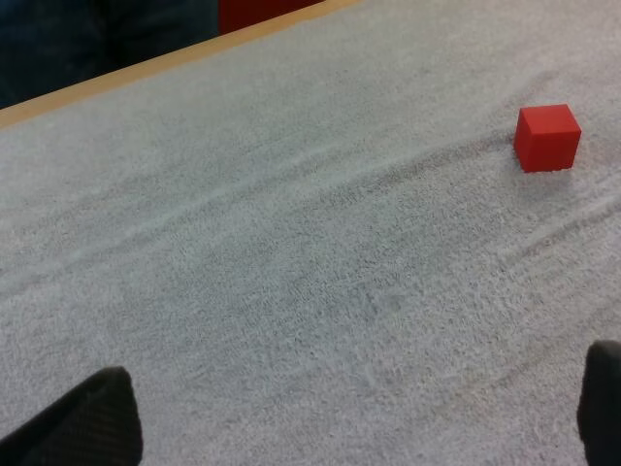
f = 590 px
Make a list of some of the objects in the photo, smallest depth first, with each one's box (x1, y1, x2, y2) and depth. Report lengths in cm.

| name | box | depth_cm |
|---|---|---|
| gray towel | [0, 0, 621, 466] | 44.0 |
| red cube | [514, 104, 581, 172] | 45.0 |

